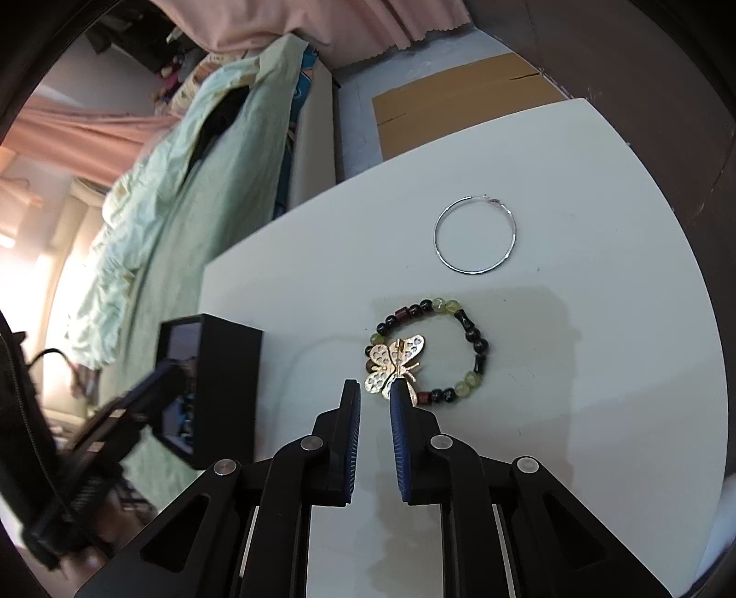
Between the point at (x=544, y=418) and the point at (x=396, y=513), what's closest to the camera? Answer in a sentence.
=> I'd say the point at (x=544, y=418).
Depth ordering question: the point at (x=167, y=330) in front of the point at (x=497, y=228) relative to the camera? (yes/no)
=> no
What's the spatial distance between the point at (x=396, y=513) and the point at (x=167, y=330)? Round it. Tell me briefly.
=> Roughly 25 cm in a straight line.
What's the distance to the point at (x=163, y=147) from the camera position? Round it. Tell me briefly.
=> Roughly 78 cm from the viewpoint.
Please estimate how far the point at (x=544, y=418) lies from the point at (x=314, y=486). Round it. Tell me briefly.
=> Around 11 cm, point to point.
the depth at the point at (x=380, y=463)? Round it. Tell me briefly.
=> Somewhere near 15 cm.
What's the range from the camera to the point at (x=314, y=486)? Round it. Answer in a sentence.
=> That's 6 cm.
